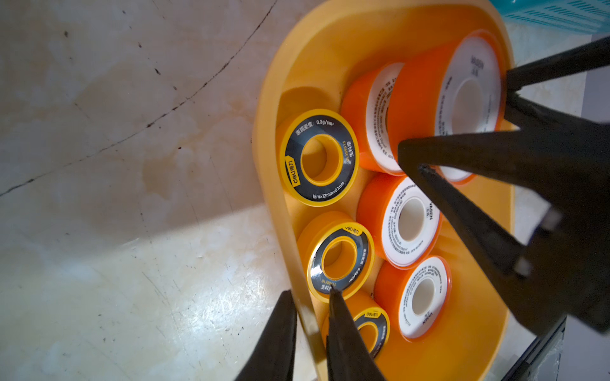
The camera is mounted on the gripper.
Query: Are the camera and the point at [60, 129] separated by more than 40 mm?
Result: yes
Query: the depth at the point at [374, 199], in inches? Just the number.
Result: 6.1
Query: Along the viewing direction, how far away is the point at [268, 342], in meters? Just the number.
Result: 0.066
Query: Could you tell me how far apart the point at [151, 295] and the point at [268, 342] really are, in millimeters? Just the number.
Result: 84
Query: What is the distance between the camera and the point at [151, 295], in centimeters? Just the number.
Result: 11.2
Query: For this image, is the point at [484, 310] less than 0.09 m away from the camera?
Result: no
